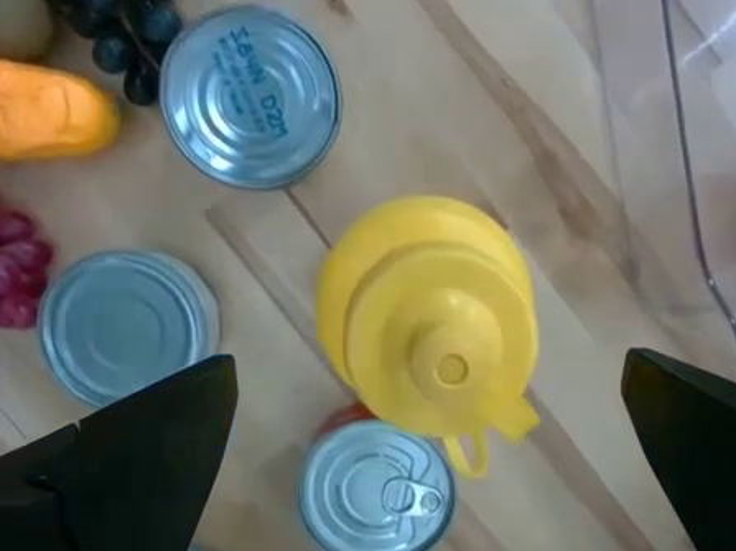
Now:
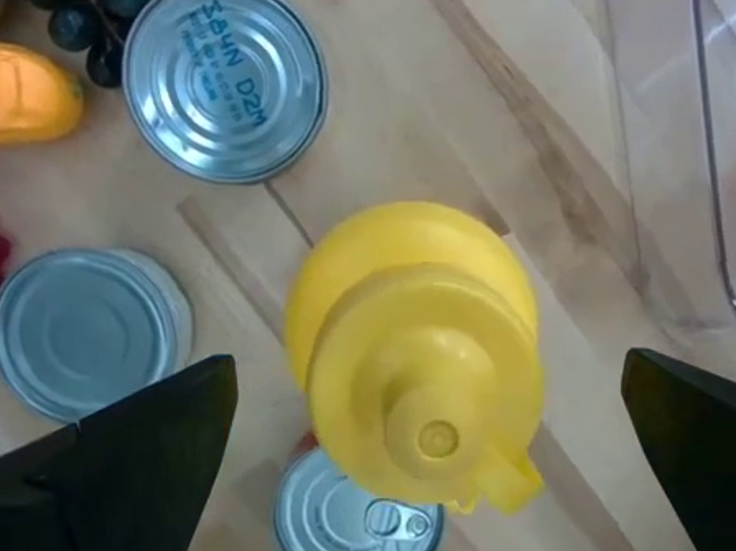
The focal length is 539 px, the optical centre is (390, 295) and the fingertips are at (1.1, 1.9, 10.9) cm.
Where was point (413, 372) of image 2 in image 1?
[430, 322]
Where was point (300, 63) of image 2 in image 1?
[317, 80]
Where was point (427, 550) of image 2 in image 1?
[440, 525]
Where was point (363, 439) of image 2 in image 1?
[391, 380]
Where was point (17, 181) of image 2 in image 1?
[59, 192]
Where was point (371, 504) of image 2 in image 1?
[388, 481]
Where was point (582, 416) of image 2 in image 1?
[580, 398]
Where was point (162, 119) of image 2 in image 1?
[194, 132]
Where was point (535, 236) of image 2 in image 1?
[533, 232]
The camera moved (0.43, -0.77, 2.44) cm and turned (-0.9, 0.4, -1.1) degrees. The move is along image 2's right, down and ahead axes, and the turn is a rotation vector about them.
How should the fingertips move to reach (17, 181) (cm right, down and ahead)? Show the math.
Match in image 1: (59, 192)
Lens distortion: small
Without the rotation = (59, 192) rotated by (0.9, -0.4, 1.1) degrees = (55, 176)
Shift in x = 55 - 17 = 38 px
Pixels from centre = 55 - 390 = -335 px
Depth = (focal length × move right - pixels from centre × move ahead) / shift = (539 × 0.43 - (-335) × 2.44) / 38 = (231.77 - (-817.4)) / 38 = 1049.17 / 38 = 27.6 cm
Right of the camera ≈ -19.4 cm
Down from the camera ≈ -5.9 cm
From the fingertips = (right, down, depth) - fingertips = (-19.4, -5.9, 27.6) - (1.1, 1.9, 10.9) = (-20.5, -7.8, 16.7) cm
If I closed now, would that point be between the fingertips? no
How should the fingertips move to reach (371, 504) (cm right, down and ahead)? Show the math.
Match in image 1: (388, 481)
Lens distortion: small
Without the rotation = (388, 481) rotated by (0.9, -0.4, 1.1) degrees = (381, 471)
Shift in y = 471 - 504 = -33 px
Pixels from centre = 471 - 295 = 176 px
Depth = (focal length × move down - pixels from centre × move ahead) / shift = (539 × (-0.77) - 176 × 2.44) / (-33) = (-415.03 - 429.44) / (-33) = -844.47 / (-33) = 25.6 cm
Right of the camera = (x - centre x) × depth / focal length = (371 - 390) × 25.6 / 539 = -0.9 cm
Down from the camera = (y - centre y) × depth / focal length = (504 - 295) × 25.6 / 539 = 9.9 cm
From the fingertips = (right, down, depth) - fingertips = (-0.9, 9.9, 25.6) - (1.1, 1.9, 10.9) = (-2.0, 8.0, 14.7) cm
If I closed now, would that point be between the fingertips? no
